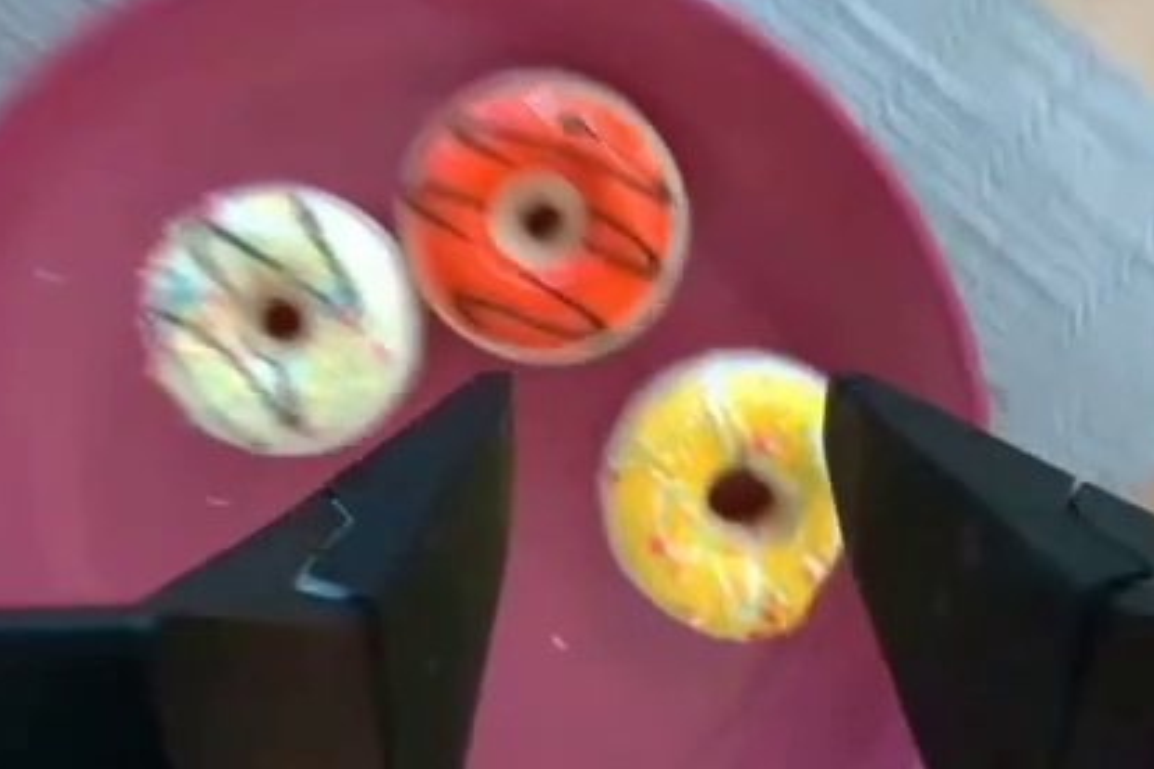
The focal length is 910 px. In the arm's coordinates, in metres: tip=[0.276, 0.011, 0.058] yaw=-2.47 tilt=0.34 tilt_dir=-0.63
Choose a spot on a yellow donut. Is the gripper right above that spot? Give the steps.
Yellow donut: pixel (726, 491)
Where the gripper would land: (692, 366)
Error right in the image ≈ 0.006 m
Error up in the image ≈ -0.023 m
Image right, in the arm's axes = (cos(yaw), sin(yaw)) = (cos(-2.47), sin(-2.47)) = (-0.783, -0.622)
Image up, in the arm's axes = (-sin(yaw), cos(yaw)) = (0.622, -0.783)
Move = error right × image right + error up × image up = 0.006 × (-0.783, -0.622) + (-0.023) × (0.622, -0.783) = (-0.019, 0.014) m
Target = tip + move = (0.276, 0.011) + (-0.019, 0.014) = (0.257, 0.025) m
Length of the move = √((-0.019)² + 0.014²) = 0.024 m
Lined up (within 0.02 m)? 0.024 ≥ 0.02, so no
